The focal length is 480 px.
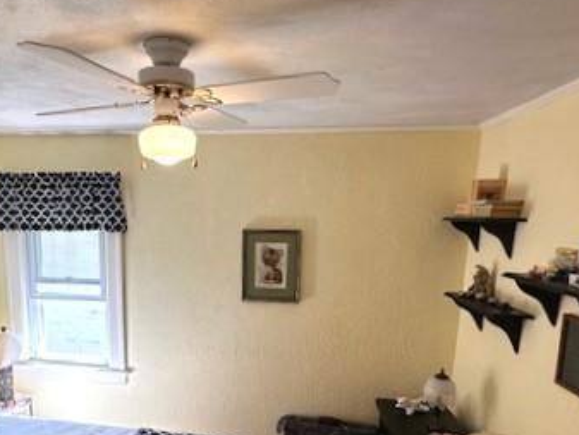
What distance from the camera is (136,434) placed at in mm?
2595

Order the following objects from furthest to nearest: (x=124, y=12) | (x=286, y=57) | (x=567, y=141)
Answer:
(x=567, y=141)
(x=286, y=57)
(x=124, y=12)

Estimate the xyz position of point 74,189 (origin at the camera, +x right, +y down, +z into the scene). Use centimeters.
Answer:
(-148, -19, 321)

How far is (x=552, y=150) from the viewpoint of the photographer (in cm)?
236

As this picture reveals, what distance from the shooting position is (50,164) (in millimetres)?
3283

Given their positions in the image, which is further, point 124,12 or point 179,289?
point 179,289

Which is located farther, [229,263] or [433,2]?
[229,263]

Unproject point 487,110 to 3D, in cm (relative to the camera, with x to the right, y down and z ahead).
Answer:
(100, -53, 282)

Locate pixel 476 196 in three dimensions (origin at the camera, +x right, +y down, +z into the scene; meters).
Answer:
(0.96, -0.09, 2.76)

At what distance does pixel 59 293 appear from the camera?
3.38 metres

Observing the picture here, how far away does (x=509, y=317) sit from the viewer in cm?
240

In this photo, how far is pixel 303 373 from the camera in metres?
3.27

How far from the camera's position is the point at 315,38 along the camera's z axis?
5.29ft

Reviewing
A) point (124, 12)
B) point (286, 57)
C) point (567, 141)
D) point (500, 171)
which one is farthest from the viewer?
point (500, 171)

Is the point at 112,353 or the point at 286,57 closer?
the point at 286,57

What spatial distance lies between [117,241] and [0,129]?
3.52 feet

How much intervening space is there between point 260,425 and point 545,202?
7.28ft

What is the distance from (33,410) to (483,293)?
3.18 metres

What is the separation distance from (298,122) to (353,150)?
42cm

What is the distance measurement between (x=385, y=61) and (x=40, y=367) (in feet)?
10.2

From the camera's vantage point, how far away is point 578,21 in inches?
62.5

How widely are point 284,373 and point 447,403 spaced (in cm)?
103

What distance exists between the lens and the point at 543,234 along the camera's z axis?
236cm
